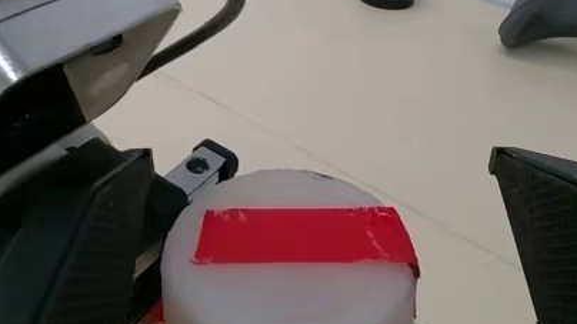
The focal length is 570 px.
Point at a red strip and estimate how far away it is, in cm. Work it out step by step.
Pixel: (347, 234)
Edges: (202, 229), (411, 243)
Size in the image = √((411 - 202)² + (243 - 229)²) = 209 px
Physical size ≈ 3.7 cm
Depth = focal length · physical size / size in the image = 570 · 3.7 / 209 = 10.1 cm
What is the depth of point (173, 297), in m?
0.090
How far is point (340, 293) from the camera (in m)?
0.088
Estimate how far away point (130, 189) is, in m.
0.083
